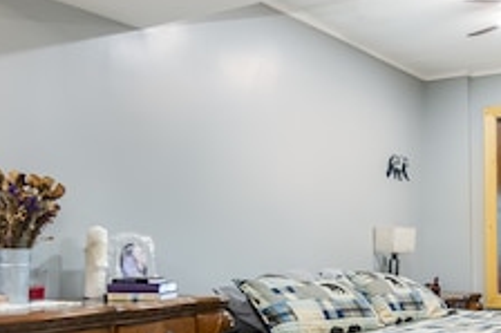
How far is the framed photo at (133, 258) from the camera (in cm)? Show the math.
Edge pixels: (109, 255), (156, 255)
Physical size ≈ 20.4 cm
Size in pixels = 156 − 109 = 47 px
Focal length ≈ 690 px
Depth = focal length × physical size ÷ size in pixels = 690 × 20.4 ÷ 47 = 299.5 cm
